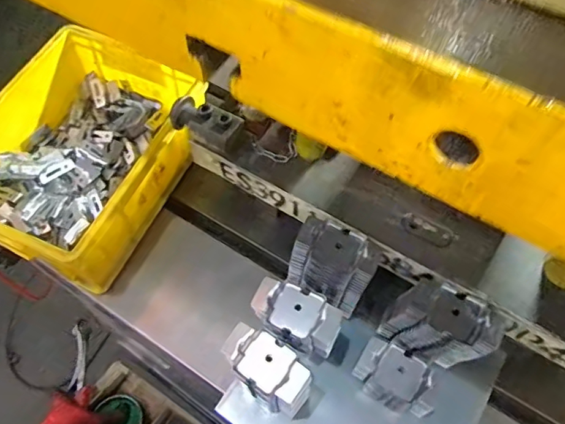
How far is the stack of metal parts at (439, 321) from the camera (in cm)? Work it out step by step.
Edge pixels: (395, 300), (495, 350)
Real size ~ 12.7 cm
Apparent size = sqrt((495 - 395)**2 + (350 - 300)**2) = 112 px
Focal length ~ 490 px
Distance = focal length * real size / apparent size = 490 * 12.7 / 112 = 55.6 cm
